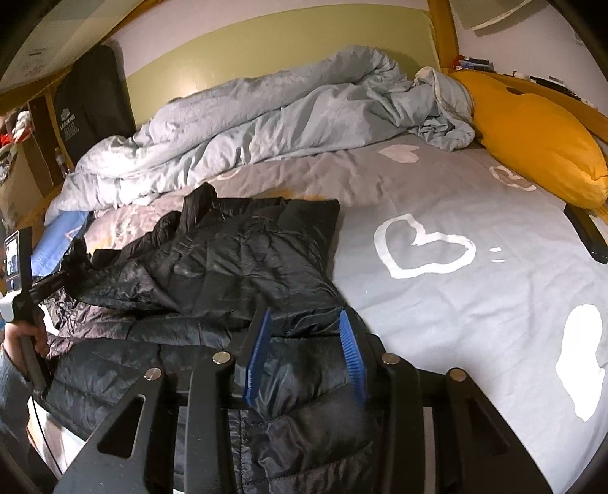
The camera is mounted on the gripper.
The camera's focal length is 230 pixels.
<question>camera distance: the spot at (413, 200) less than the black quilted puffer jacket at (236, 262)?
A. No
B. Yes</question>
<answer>A</answer>
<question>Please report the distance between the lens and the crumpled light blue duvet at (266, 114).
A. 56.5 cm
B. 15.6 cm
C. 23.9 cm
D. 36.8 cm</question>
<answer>A</answer>
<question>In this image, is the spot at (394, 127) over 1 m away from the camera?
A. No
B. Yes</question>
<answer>A</answer>
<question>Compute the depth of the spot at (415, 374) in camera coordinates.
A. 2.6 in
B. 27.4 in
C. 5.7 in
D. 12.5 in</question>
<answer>A</answer>
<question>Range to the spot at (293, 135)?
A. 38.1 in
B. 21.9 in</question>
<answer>B</answer>
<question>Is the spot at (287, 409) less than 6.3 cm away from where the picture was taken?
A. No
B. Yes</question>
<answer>A</answer>
